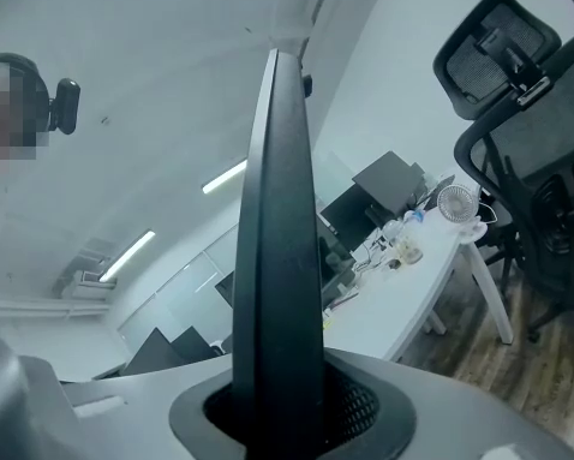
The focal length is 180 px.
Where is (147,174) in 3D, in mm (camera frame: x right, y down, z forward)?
(-2272, -950, 2552)

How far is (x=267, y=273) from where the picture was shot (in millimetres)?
72

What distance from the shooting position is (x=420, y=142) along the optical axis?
199.9 centimetres

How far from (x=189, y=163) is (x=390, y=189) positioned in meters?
3.220

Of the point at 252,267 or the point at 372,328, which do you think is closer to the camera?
the point at 252,267

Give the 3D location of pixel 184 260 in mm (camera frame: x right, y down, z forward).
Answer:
(-1968, 534, 3191)

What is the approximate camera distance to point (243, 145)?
11.872 feet

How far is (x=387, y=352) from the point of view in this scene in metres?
0.339

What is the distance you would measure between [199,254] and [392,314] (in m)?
3.501

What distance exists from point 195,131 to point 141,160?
38.02 inches

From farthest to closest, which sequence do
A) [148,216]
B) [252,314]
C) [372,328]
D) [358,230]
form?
[148,216] → [358,230] → [372,328] → [252,314]

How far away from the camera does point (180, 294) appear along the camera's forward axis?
2.977 metres

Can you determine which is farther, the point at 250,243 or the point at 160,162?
the point at 160,162

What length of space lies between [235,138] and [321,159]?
1.749 metres

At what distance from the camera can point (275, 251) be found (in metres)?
0.076

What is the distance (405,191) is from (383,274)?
0.760 m

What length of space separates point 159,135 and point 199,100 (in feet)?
2.612

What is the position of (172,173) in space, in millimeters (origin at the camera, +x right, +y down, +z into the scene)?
(-1994, -1020, 2877)

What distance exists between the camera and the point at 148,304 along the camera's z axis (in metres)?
2.797

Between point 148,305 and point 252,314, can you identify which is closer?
point 252,314

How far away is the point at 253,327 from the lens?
0.063 metres

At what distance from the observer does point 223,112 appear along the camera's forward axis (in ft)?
9.164

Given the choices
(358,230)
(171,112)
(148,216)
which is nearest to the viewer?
(358,230)
